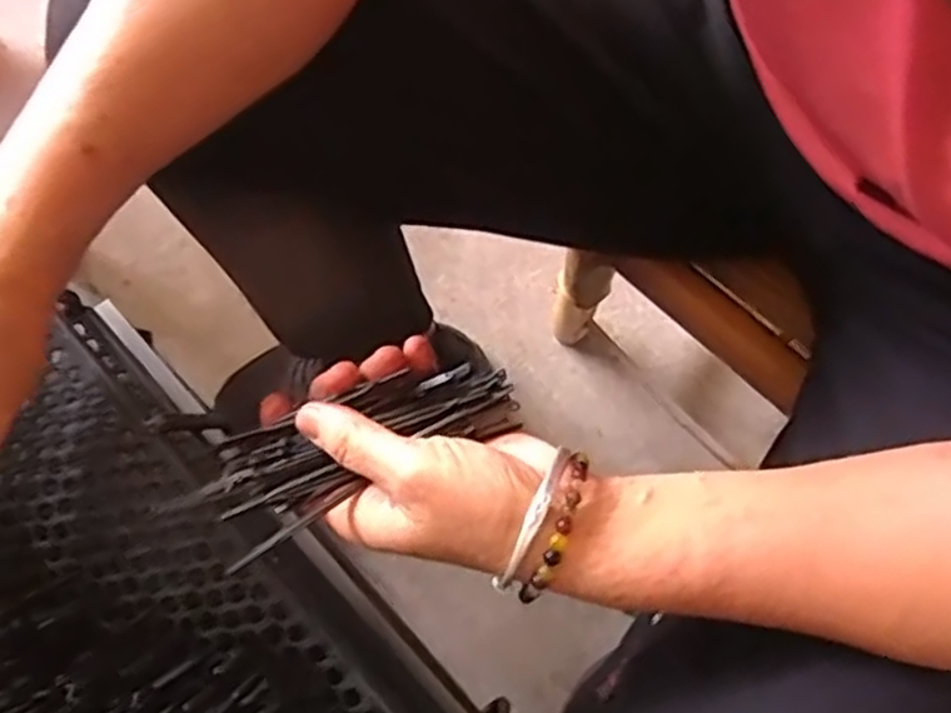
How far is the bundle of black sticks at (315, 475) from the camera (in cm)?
34.1
